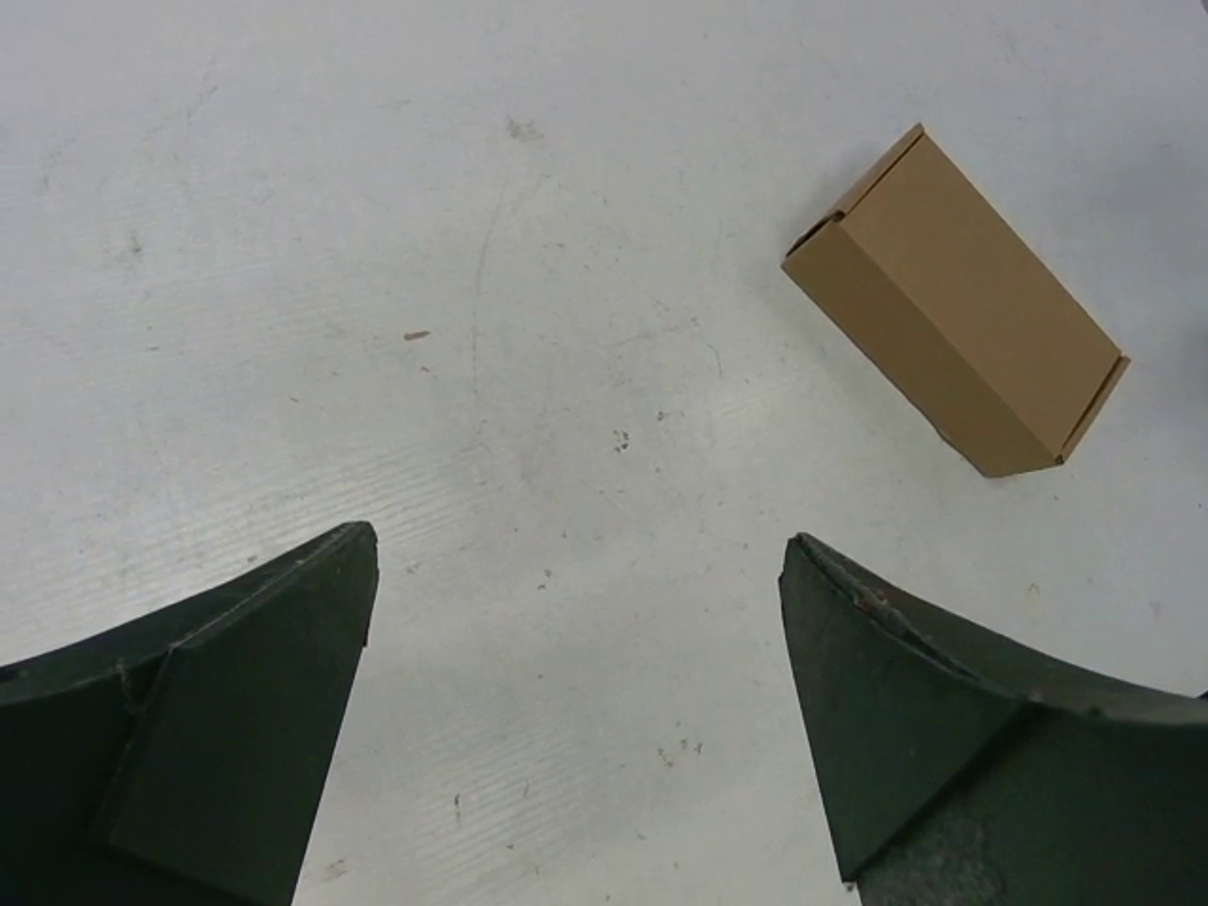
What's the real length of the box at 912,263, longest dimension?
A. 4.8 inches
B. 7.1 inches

B.

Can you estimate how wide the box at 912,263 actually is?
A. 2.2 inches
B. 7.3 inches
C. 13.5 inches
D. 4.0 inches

D.

